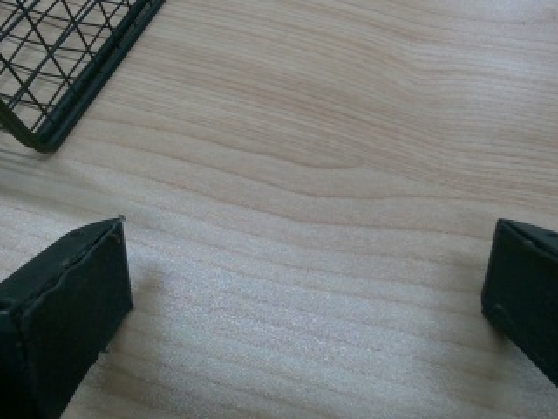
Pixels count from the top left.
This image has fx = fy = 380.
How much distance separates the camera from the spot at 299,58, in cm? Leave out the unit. 14
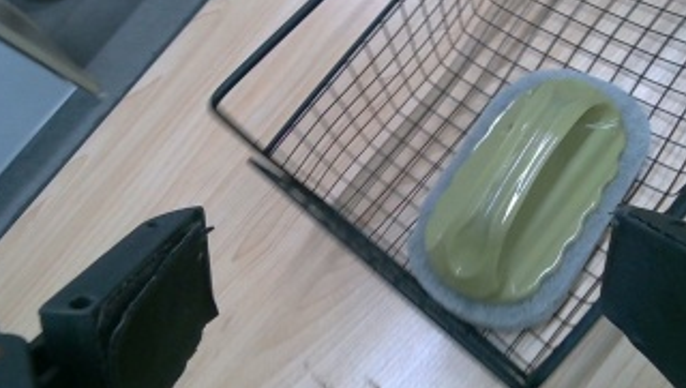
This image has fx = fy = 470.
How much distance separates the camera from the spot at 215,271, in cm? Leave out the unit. 29
